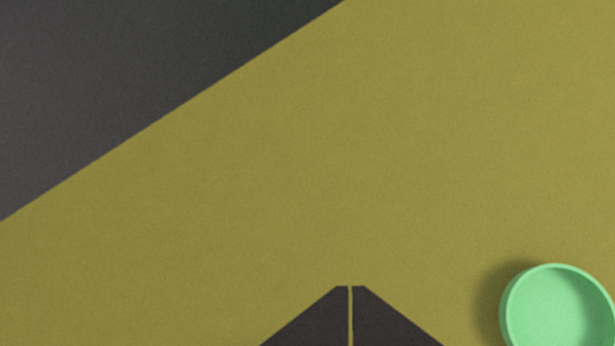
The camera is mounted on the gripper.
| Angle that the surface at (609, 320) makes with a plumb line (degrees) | 1 |
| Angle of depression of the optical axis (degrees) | 74 |
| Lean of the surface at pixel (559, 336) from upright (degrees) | 90 |
